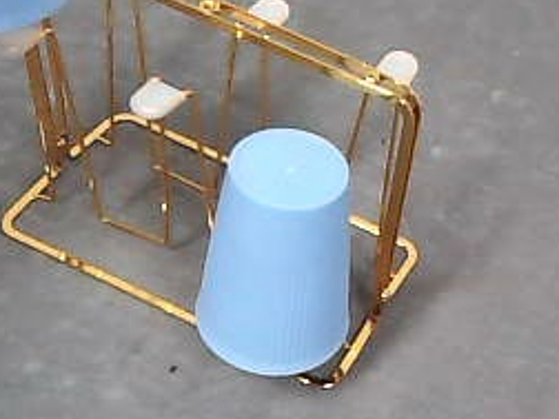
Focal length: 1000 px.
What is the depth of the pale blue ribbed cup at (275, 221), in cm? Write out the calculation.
Physical span: about 12.5 cm
Edges: (269, 375), (280, 129)
Span in the image = sqrt((280 - 269)^2 + (375 - 129)^2) = 246 px
Distance from the camera = focal length * physical span / span in the image = 1000 * 12.5 / 246 = 50.8 cm
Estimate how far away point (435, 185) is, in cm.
67.4
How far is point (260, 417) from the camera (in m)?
0.543
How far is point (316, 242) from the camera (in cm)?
46.3
